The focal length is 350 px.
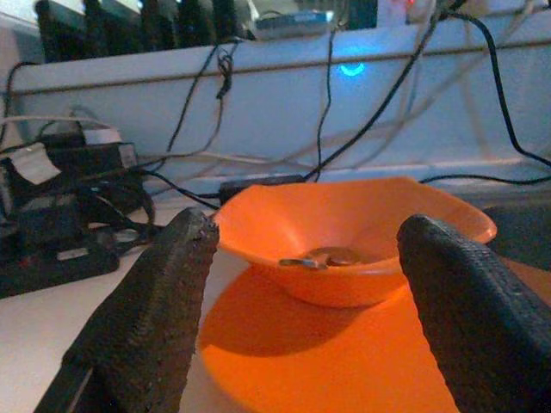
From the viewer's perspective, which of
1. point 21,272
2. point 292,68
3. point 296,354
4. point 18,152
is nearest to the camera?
point 296,354

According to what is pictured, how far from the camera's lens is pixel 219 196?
20.81 inches

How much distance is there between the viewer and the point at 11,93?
0.555 metres

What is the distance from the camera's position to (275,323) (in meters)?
0.227

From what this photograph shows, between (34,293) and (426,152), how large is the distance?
54.0cm

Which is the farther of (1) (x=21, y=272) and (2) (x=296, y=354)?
(1) (x=21, y=272)

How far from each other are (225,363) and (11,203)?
0.438 m

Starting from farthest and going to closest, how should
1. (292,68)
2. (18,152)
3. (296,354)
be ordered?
(292,68) > (18,152) > (296,354)

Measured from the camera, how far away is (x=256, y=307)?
0.797 feet

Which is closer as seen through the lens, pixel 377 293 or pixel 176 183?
pixel 377 293

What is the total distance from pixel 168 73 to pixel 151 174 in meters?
0.160

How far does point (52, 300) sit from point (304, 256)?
0.733ft

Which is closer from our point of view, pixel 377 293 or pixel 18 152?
pixel 377 293

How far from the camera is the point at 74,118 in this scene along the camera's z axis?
56.2cm

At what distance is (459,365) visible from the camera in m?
0.070

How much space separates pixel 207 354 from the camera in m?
0.194

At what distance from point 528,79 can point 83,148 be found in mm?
646

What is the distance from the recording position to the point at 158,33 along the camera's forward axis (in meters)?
0.579

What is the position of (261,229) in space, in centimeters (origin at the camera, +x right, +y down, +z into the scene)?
(-1.7, 2.0, 30.8)

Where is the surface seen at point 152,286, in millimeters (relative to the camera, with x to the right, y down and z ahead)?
(-25, 15, 67)

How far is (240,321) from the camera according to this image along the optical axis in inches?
8.96

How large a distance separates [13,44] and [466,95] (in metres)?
0.752

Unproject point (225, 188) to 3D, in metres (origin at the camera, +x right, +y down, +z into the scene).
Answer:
(-0.082, -0.027, 0.528)
